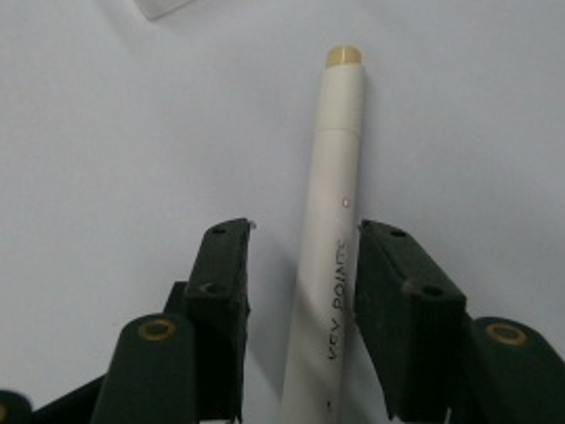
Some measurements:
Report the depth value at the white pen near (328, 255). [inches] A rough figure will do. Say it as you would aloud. Five inches
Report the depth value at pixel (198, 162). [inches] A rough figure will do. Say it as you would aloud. Five inches
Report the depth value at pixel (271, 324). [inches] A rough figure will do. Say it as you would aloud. Five inches
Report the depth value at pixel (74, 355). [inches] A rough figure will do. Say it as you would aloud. Five inches
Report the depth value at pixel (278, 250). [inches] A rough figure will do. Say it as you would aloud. Five inches
